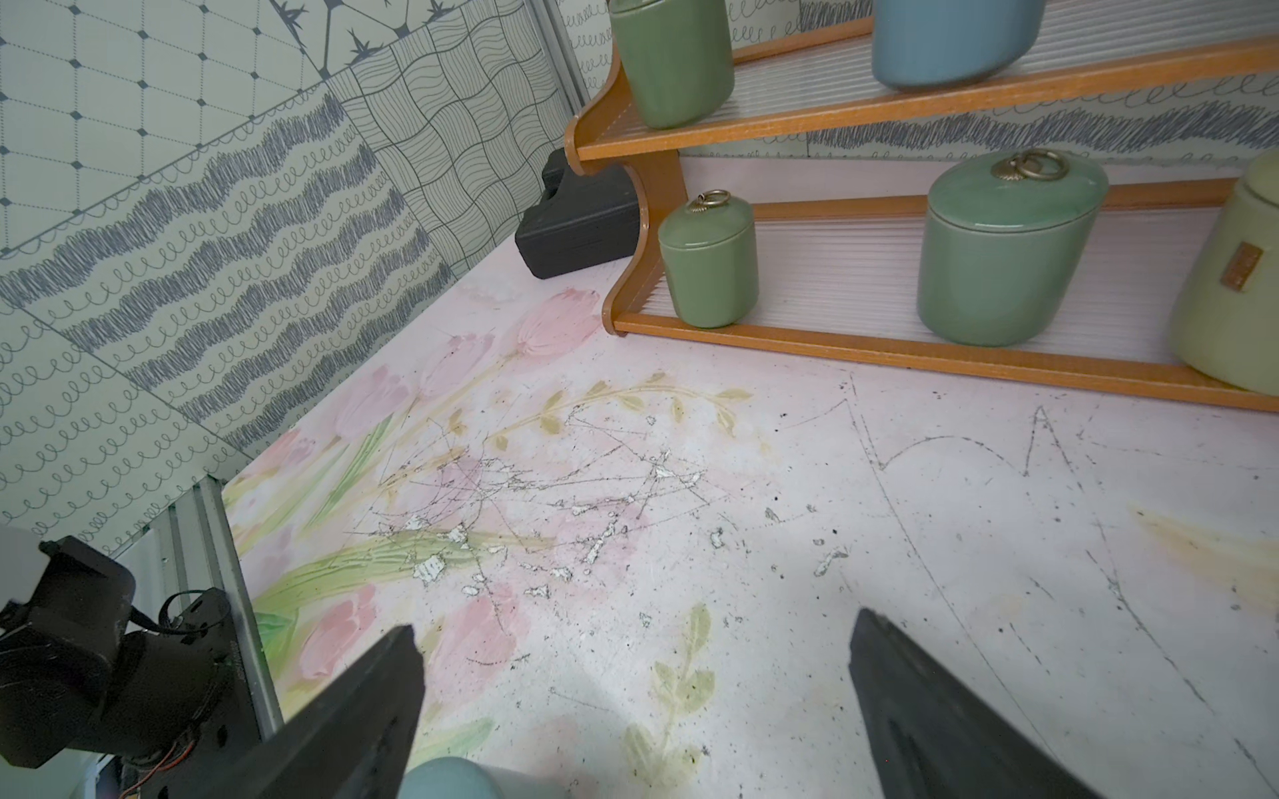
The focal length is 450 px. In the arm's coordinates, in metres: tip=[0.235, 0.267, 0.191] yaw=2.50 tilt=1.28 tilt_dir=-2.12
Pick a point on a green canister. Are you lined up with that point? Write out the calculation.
Green canister: pixel (1014, 206)
Spot straight below the gripper: (748, 779)
Offset right in the picture ~ 0.193 m
Offset up in the picture ~ 0.203 m
Picture right, in the arm's axes = (cos(yaw), sin(yaw)) = (cos(2.50), sin(2.50)) = (-0.801, 0.598)
Picture up, in the arm's axes = (-sin(yaw), cos(yaw)) = (-0.598, -0.801)
Move = offset right * picture right + offset up * picture up = 0.193 * (-0.801, 0.598) + 0.203 * (-0.598, -0.801) = (-0.276, -0.047) m
Goal = tip + move = (0.235, 0.267) + (-0.276, -0.047) = (-0.041, 0.220) m
Length of the move = sqrt((-0.276)**2 + (-0.047)**2) = 0.280 m
Lined up (within 0.02 m)? 0.280 >= 0.02, so no
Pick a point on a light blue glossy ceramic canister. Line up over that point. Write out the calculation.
Light blue glossy ceramic canister: pixel (939, 42)
Spot straight below the gripper: (748, 779)
Offset right in the picture ~ 0.159 m
Offset up in the picture ~ 0.233 m
Picture right, in the arm's axes = (cos(yaw), sin(yaw)) = (cos(2.50), sin(2.50)) = (-0.801, 0.598)
Picture up, in the arm's axes = (-sin(yaw), cos(yaw)) = (-0.598, -0.801)
Move = offset right * picture right + offset up * picture up = 0.159 * (-0.801, 0.598) + 0.233 * (-0.598, -0.801) = (-0.267, -0.092) m
Goal = tip + move = (0.235, 0.267) + (-0.267, -0.092) = (-0.032, 0.175) m
Length of the move = sqrt((-0.267)**2 + (-0.092)**2) = 0.282 m
Lined up already (within 0.02 m)? 0.282 >= 0.02, so no
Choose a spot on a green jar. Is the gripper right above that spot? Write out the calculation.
Green jar: pixel (672, 37)
Spot straight below the gripper: (748, 779)
Offset right in the picture ~ 0.039 m, ignoring height (the point only appears left of the landing spot because of the viewpoint)
Offset up in the picture ~ 0.316 m
Picture right, in the arm's axes = (cos(yaw), sin(yaw)) = (cos(2.50), sin(2.50)) = (-0.801, 0.598)
Picture up, in the arm's axes = (-sin(yaw), cos(yaw)) = (-0.598, -0.801)
Move = offset right * picture right + offset up * picture up = 0.039 * (-0.801, 0.598) + 0.316 * (-0.598, -0.801) = (-0.220, -0.230) m
Goal = tip + move = (0.235, 0.267) + (-0.220, -0.230) = (0.015, 0.037) m
Length of the move = sqrt((-0.220)**2 + (-0.230)**2) = 0.318 m
Lined up (within 0.02 m)? 0.318 >= 0.02, so no
